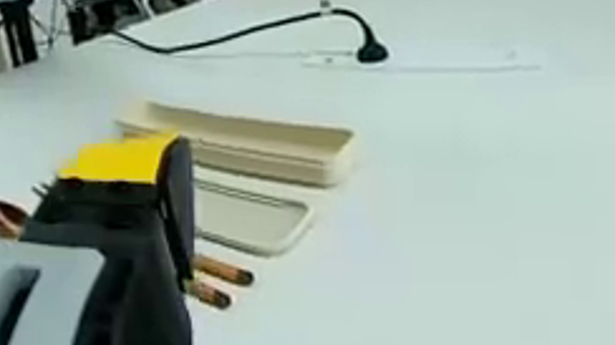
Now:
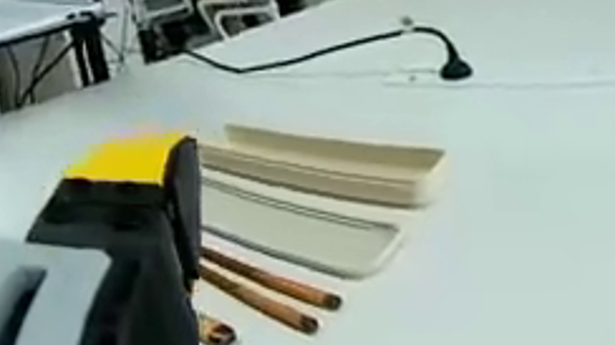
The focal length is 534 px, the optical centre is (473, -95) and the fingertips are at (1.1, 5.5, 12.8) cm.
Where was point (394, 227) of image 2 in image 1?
[304, 206]
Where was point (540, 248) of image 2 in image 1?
[449, 228]
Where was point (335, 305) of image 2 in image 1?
[247, 281]
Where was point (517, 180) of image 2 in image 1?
[429, 161]
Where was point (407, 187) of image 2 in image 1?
[317, 167]
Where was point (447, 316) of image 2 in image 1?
[356, 293]
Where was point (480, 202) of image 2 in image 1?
[391, 183]
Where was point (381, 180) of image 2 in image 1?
[294, 159]
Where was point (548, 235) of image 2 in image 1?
[457, 216]
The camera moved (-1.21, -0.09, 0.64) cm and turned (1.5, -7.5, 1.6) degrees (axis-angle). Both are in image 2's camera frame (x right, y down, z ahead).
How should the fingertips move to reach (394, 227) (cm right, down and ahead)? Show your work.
Same point in image 1: (304, 206)
Lens distortion: too large to triangulate
Depth by eye ~ 29.6 cm
Right of the camera ~ -5.1 cm
Down from the camera ~ 20.8 cm
Offset = (right, down, depth) - fingertips = (-5.1, 20.8, 29.6) - (1.1, 5.5, 12.8) = (-6.2, 15.3, 16.8) cm
Between the fingers? no
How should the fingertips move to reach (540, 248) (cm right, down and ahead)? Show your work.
Same point in image 1: (449, 228)
Lens distortion: too large to triangulate
Depth by eye ~ 26.5 cm
Right of the camera ~ 4.0 cm
Down from the camera ~ 20.2 cm
Offset = (right, down, depth) - fingertips = (4.0, 20.2, 26.5) - (1.1, 5.5, 12.8) = (2.9, 14.7, 13.7) cm
Between the fingers? no
